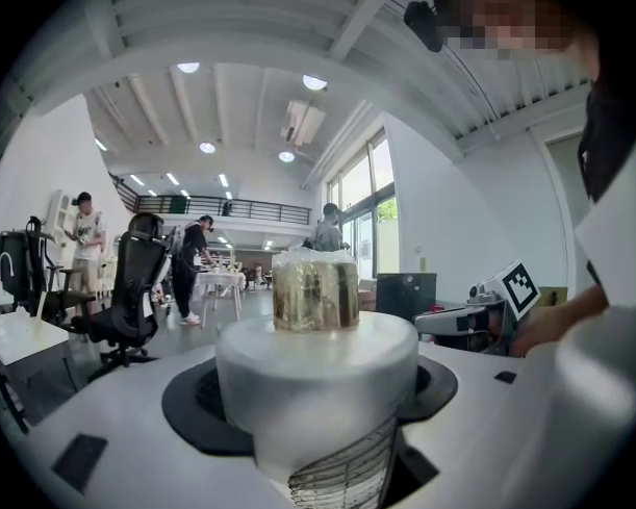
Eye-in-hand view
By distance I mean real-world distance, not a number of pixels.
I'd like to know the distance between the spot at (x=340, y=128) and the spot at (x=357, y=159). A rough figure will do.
Around 42 in.
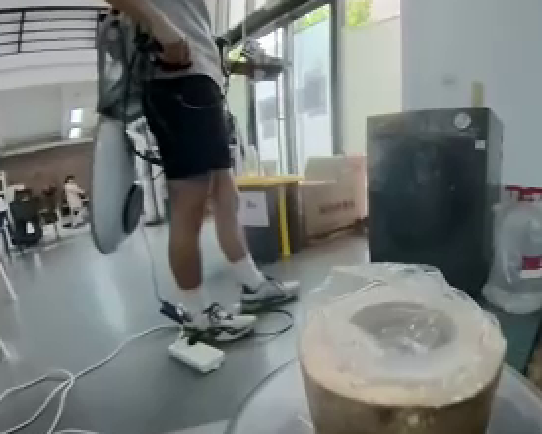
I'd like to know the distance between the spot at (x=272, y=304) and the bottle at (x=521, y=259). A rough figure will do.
Around 44 in.
